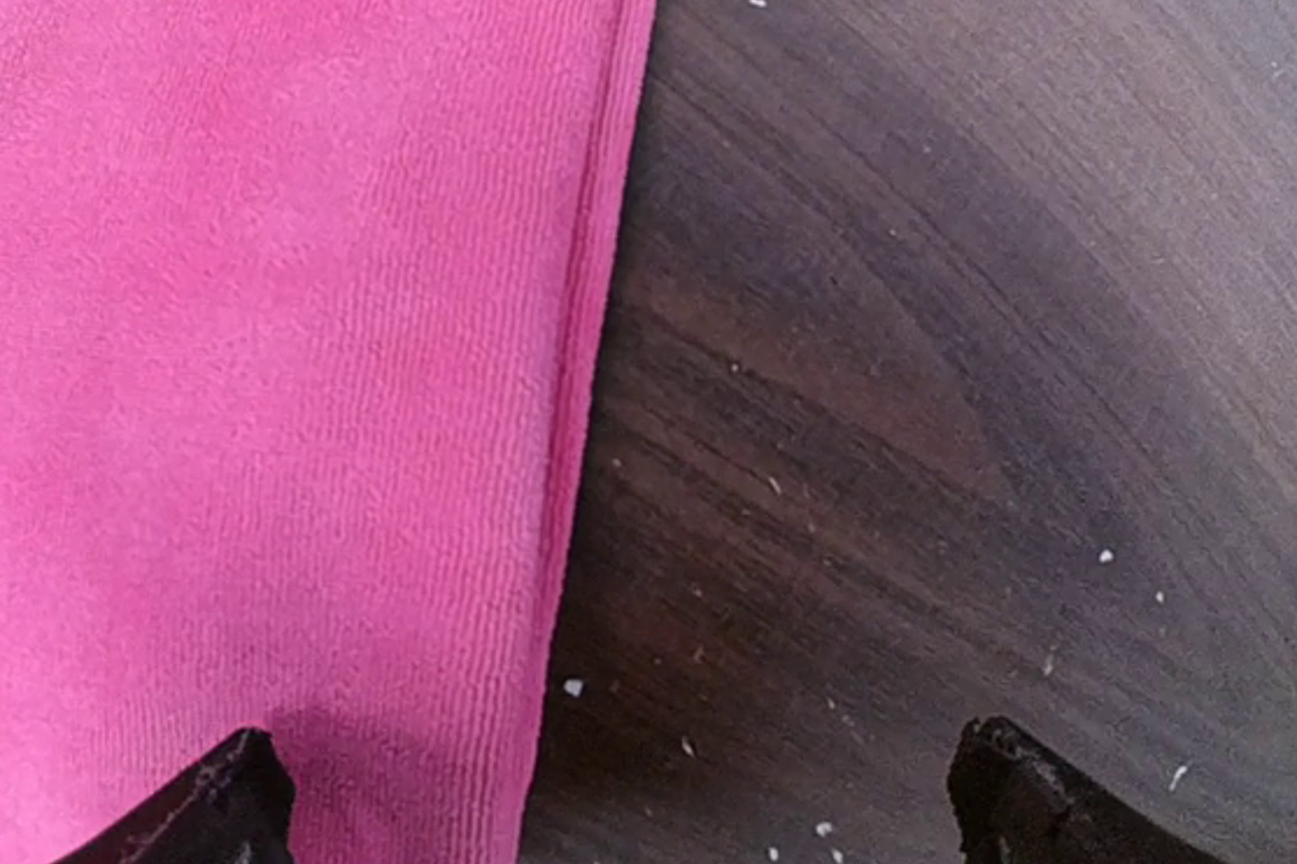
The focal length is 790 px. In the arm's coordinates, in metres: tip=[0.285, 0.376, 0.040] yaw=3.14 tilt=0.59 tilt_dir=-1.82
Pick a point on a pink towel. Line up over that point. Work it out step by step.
Pink towel: pixel (245, 98)
Going straight down, the gripper lands at: (599, 728)
Offset right in the picture ≈ -0.055 m
Offset up in the picture ≈ 0.096 m
Picture right, in the arm's axes = (cos(yaw), sin(yaw)) = (cos(3.14), sin(3.14)) = (-1.000, 0.002)
Picture up, in the arm's axes = (-sin(yaw), cos(yaw)) = (-0.002, -1.000)
Move = offset right × picture right + offset up × picture up = -0.055 × (-1.000, 0.002) + 0.096 × (-0.002, -1.000) = (0.055, -0.096) m
Target = tip + move = (0.285, 0.376) + (0.055, -0.096) = (0.340, 0.280) m
Length of the move = √(0.055² + (-0.096)²) = 0.111 m
Lined up already (within 0.02 m)? 0.111 ≥ 0.02, so no
